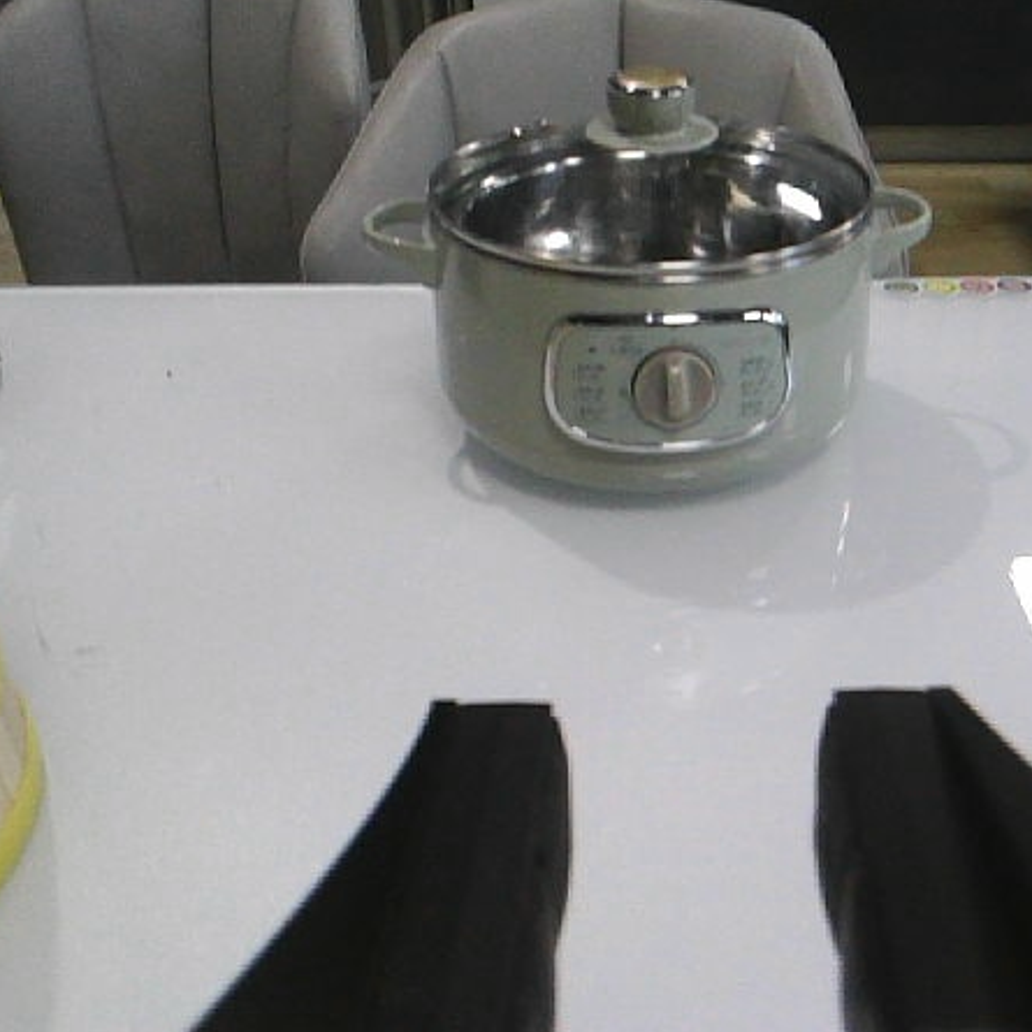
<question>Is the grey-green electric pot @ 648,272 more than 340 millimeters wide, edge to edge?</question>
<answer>Nope.</answer>
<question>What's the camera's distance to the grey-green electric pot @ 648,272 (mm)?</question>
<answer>521 millimeters.</answer>
